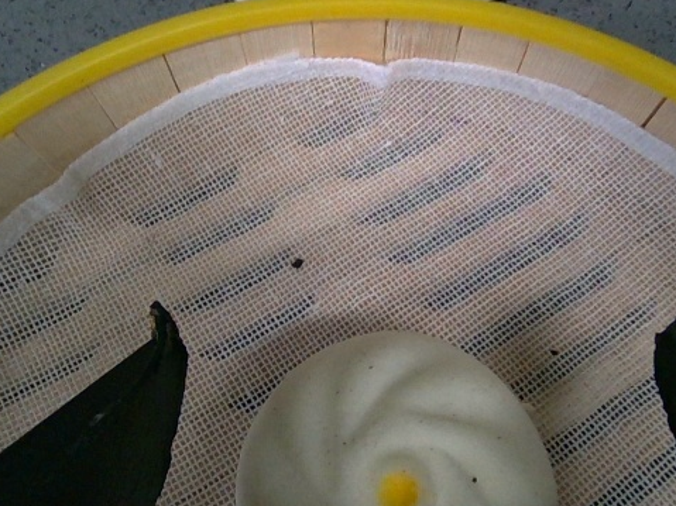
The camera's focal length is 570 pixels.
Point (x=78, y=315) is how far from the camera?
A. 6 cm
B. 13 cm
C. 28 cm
B
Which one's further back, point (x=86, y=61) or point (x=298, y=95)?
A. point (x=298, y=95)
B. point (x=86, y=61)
A
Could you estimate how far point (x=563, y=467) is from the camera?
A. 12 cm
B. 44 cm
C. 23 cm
A
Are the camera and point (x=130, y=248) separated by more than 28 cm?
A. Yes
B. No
B
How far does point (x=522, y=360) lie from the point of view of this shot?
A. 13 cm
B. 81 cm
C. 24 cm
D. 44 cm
A
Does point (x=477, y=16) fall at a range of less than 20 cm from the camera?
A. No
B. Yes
B
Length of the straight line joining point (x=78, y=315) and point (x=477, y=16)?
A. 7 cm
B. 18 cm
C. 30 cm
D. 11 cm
D
